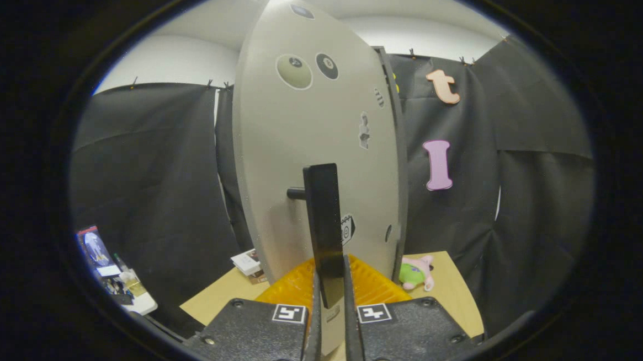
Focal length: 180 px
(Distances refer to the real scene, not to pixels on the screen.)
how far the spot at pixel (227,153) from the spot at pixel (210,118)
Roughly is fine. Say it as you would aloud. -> Thirty-two centimetres.
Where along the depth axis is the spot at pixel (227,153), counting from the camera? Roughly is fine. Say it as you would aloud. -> One hundred centimetres.
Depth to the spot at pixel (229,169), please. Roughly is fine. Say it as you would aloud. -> One hundred centimetres.
